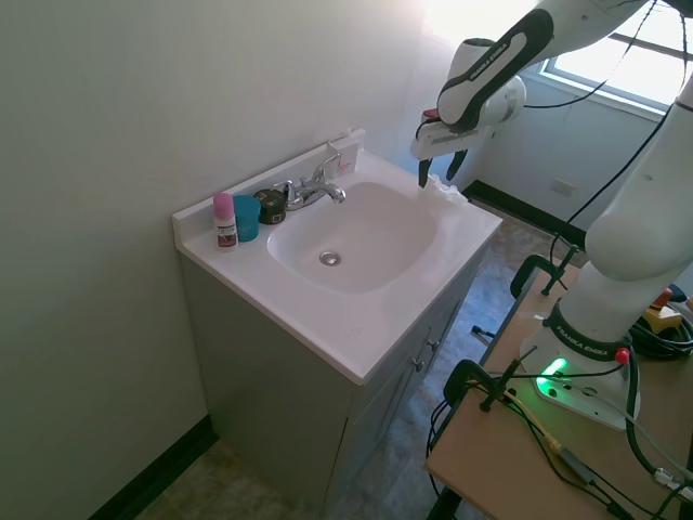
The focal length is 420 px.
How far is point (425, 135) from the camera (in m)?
0.930
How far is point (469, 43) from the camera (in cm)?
82.3
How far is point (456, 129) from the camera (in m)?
0.805
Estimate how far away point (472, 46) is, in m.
0.817
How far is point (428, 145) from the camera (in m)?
0.953
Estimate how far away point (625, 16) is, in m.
0.601
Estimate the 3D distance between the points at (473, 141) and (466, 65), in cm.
21.9
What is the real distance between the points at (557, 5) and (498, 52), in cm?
9.7
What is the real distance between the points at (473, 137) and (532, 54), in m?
0.355
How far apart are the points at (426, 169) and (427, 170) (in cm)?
0.6
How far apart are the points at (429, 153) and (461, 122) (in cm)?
18.9
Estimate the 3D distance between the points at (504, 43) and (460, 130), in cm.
16.5
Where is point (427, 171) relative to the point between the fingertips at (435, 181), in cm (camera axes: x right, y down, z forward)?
-3.4, -1.2, -6.2
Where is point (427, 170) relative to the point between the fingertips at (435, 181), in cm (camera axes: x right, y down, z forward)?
-3.5, -1.4, -6.5
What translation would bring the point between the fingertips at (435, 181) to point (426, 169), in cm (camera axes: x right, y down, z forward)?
-3.8, -1.6, -7.0
